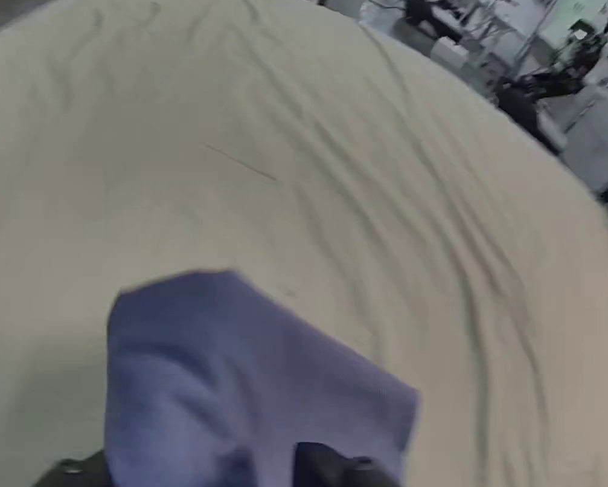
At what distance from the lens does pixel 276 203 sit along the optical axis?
0.34 meters

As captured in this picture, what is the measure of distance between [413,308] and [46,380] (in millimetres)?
330

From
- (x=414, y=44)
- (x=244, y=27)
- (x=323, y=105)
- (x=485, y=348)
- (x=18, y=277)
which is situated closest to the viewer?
(x=18, y=277)

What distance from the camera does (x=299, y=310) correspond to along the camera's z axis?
0.28 m

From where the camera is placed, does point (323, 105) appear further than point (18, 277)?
Yes

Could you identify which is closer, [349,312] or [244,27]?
[349,312]

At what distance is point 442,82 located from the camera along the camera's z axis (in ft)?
2.72

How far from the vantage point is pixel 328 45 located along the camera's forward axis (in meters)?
0.65

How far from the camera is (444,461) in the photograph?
0.26 m

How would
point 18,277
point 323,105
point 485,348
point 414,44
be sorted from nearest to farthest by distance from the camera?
point 18,277 → point 485,348 → point 323,105 → point 414,44

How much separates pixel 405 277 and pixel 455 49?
11.445 feet

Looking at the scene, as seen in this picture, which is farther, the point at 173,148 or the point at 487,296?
the point at 487,296

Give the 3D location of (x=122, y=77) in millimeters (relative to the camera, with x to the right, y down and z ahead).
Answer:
(-219, -228, 375)

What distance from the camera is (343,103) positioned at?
0.51 metres

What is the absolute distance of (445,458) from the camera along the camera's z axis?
0.26 m

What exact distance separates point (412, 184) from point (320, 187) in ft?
0.50

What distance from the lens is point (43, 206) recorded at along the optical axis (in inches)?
9.51

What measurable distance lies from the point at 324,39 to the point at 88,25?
461mm

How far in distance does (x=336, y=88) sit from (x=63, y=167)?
423 mm

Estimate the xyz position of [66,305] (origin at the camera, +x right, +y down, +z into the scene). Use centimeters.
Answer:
(-17.2, 4.2, 20.5)

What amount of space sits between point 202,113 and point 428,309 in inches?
13.05

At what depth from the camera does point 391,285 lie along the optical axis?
13.47 inches

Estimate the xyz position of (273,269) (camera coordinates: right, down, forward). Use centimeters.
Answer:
(-2.7, 2.2, 29.7)
